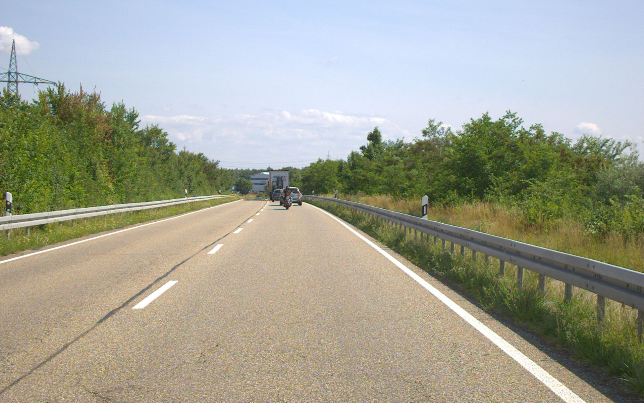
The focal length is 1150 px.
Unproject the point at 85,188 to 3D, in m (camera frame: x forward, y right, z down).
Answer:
(51.13, -10.45, -0.41)

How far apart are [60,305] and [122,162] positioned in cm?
4951

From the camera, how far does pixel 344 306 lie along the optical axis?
14.3 metres

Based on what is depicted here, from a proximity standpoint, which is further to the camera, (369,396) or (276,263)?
(276,263)

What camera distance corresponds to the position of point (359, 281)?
18036mm

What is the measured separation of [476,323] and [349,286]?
15.3 feet

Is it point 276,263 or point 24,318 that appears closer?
point 24,318

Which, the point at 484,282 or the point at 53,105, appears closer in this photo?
the point at 484,282

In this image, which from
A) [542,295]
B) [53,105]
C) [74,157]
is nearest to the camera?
[542,295]

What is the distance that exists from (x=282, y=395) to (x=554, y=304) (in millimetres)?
5312

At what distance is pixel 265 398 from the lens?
8.15 m

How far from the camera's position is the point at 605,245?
78.6ft

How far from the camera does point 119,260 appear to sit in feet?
74.5

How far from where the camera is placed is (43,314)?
1337 centimetres

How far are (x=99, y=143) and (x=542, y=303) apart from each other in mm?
45623

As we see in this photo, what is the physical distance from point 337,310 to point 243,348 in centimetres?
334

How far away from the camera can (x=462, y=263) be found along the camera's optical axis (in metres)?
19.3

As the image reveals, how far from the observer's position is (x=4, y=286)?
1705 cm

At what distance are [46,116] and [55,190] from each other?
9616mm

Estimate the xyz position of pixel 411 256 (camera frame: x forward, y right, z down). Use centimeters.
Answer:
(2409, 193, 123)

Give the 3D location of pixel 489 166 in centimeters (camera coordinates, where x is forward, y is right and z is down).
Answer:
(5436, 804, -147)

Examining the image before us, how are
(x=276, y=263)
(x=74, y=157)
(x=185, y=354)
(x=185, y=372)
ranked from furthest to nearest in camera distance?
(x=74, y=157) → (x=276, y=263) → (x=185, y=354) → (x=185, y=372)

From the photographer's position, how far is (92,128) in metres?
55.9
